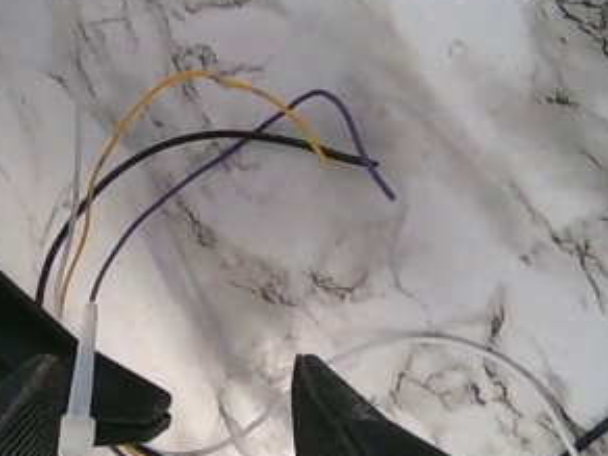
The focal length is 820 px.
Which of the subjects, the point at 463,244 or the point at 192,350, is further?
the point at 192,350

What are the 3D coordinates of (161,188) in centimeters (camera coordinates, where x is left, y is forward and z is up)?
(5.1, 28.7, 1.4)

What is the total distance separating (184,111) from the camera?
283mm

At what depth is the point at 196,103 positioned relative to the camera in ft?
0.923

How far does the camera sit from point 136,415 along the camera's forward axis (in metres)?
0.181

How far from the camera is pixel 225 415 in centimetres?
27.7

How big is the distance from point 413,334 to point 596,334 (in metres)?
0.050

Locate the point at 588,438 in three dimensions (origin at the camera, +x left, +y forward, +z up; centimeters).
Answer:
(-7.6, 22.8, -5.7)

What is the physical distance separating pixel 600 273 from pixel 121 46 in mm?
176

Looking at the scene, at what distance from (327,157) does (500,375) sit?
0.083m

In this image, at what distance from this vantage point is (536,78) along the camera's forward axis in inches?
9.31

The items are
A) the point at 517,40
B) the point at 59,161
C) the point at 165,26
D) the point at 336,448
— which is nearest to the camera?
the point at 336,448

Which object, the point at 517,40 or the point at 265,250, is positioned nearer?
the point at 517,40

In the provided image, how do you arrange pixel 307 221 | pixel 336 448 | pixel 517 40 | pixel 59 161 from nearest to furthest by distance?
pixel 336 448 < pixel 517 40 < pixel 307 221 < pixel 59 161

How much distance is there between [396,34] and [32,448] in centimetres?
17.8

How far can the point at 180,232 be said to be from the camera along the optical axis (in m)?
0.284

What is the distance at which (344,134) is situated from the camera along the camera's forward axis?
259mm

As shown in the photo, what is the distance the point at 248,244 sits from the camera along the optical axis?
0.273 meters

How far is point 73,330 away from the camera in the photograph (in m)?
0.304

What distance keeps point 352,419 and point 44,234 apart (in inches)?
8.95

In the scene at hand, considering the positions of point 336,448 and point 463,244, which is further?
point 463,244

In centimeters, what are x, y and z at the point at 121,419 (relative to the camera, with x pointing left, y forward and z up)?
(4.1, 17.9, -4.3)
